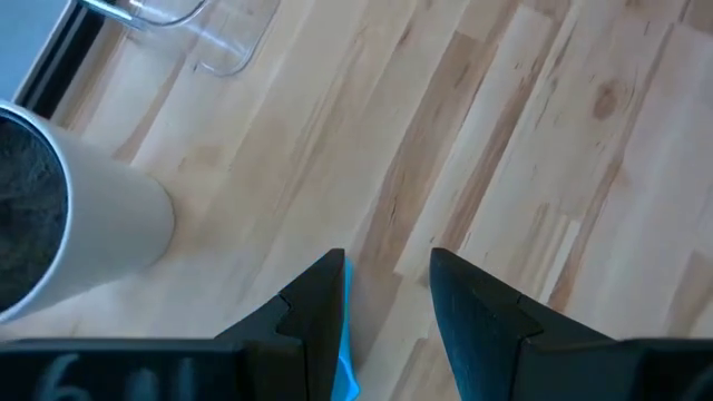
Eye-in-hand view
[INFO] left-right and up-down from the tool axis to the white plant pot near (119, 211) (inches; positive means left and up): [6.8, -1.3]
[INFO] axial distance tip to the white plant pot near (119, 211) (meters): 0.130
